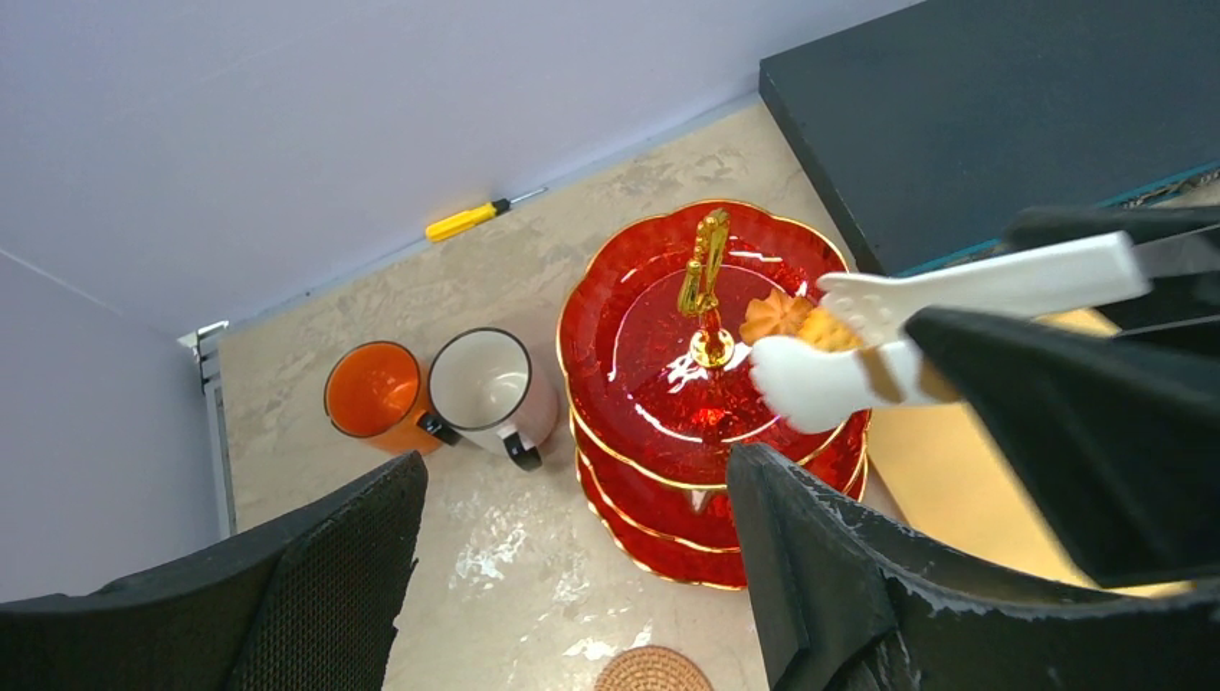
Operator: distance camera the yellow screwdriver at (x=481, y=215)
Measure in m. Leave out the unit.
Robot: 0.683
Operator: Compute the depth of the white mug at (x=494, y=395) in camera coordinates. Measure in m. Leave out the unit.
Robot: 0.560
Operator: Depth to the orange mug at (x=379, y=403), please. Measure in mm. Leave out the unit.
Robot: 571
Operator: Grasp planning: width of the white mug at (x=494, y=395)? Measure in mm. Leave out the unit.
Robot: 114
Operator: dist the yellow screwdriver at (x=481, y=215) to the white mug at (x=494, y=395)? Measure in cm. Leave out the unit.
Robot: 23.0
